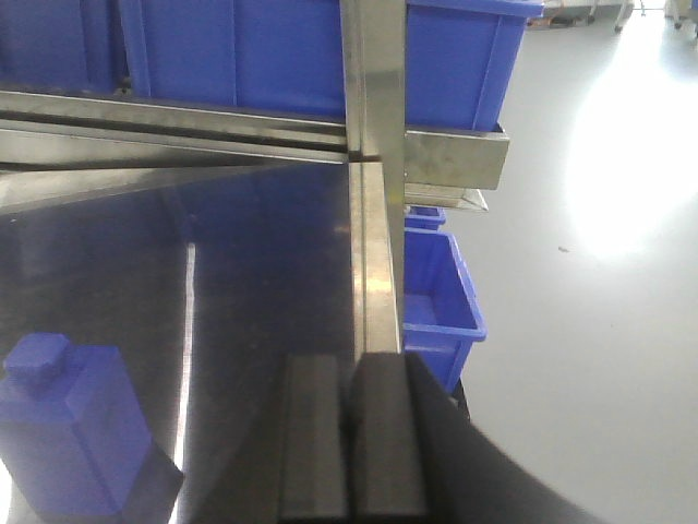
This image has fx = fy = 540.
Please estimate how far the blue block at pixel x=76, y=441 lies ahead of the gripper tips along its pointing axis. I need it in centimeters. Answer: 7.5 centimeters.
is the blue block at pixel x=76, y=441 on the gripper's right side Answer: No.
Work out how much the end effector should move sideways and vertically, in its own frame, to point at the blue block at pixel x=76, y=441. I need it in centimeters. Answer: 10.7 centimeters left, 8.0 centimeters down.
